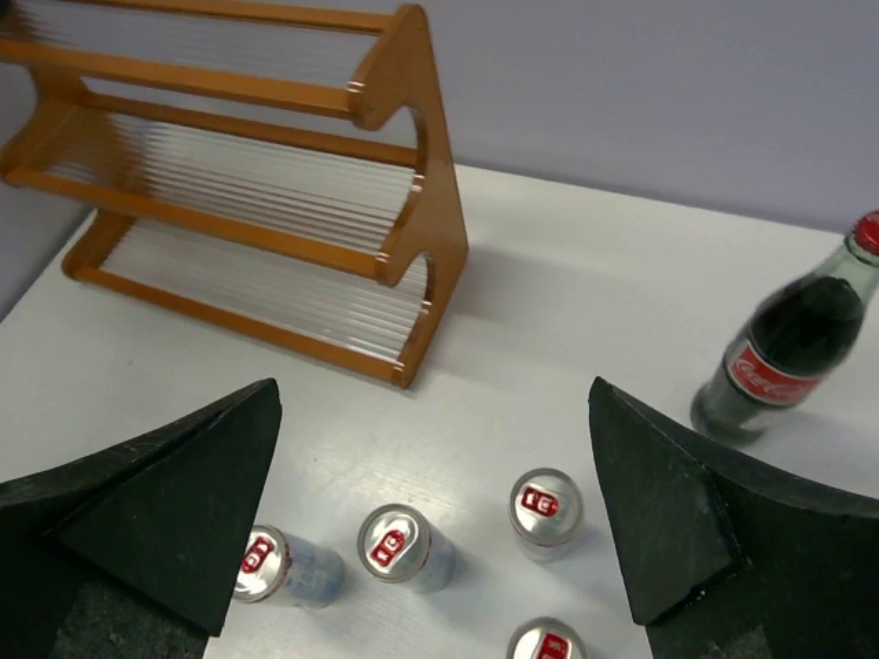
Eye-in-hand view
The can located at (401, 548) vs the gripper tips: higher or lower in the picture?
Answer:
lower
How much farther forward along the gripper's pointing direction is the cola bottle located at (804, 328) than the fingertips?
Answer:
12.6 cm
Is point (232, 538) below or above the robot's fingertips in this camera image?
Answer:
below
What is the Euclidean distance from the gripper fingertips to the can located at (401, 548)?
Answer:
25.7 cm
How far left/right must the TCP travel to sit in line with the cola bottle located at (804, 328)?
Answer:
21.8 cm to the right
